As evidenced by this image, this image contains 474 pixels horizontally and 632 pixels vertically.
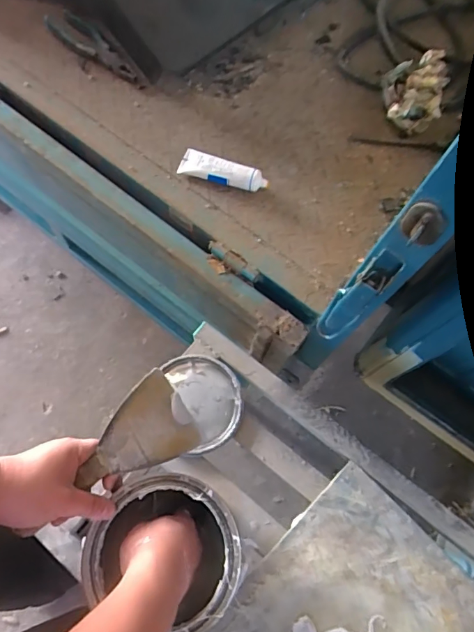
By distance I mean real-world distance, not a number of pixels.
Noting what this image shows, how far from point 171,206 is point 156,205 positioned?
28 millimetres

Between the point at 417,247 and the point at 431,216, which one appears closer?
the point at 431,216

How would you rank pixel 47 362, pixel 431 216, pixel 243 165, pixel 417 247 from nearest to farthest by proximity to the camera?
pixel 431 216, pixel 417 247, pixel 243 165, pixel 47 362

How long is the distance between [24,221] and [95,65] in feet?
2.95

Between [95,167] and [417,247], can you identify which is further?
[95,167]

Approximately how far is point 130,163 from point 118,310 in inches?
29.36

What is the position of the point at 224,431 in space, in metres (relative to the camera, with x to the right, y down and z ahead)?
(-0.018, 0.166, 0.632)

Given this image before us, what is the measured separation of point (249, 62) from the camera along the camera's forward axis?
89.0 cm

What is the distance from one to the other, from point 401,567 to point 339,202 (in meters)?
0.56

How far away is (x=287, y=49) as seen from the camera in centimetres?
91.7

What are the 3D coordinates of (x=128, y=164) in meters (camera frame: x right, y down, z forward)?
(-0.185, -0.257, 0.750)

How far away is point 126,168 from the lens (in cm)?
75.0

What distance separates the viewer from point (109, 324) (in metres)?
1.42

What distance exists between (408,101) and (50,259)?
3.974 ft

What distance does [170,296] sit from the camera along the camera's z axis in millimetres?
947

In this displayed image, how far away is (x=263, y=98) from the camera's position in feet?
2.74

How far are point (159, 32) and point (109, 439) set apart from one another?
703 millimetres

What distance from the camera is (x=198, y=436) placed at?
0.48m

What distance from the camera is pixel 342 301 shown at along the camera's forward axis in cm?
52.5

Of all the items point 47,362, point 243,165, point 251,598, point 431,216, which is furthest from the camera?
point 47,362

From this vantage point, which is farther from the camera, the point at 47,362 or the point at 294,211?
the point at 47,362

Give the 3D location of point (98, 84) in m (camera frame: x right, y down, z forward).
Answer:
(-0.256, -0.427, 0.813)

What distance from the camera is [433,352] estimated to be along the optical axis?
709 millimetres
